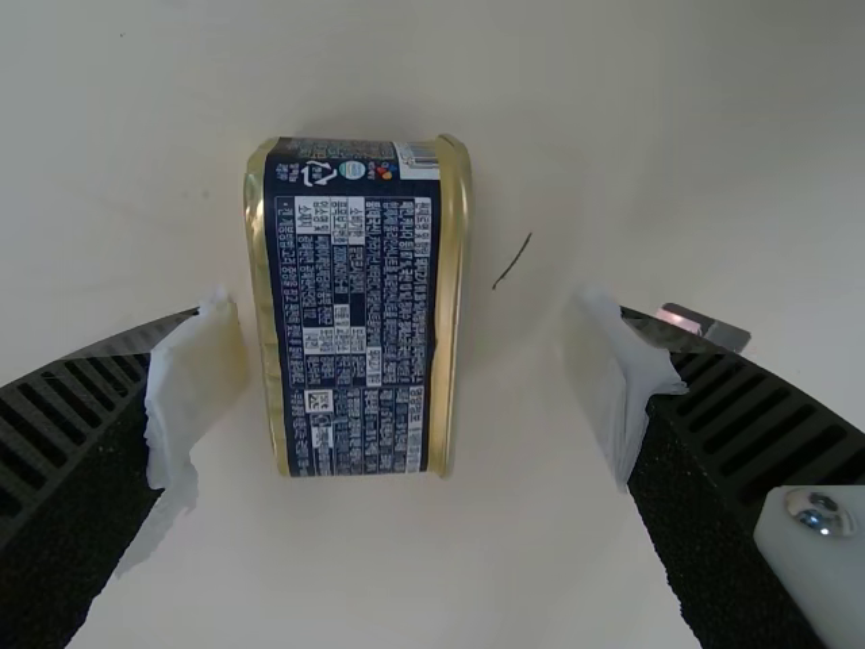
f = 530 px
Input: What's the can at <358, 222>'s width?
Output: 0.049 metres
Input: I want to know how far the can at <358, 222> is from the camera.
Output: 0.122 metres
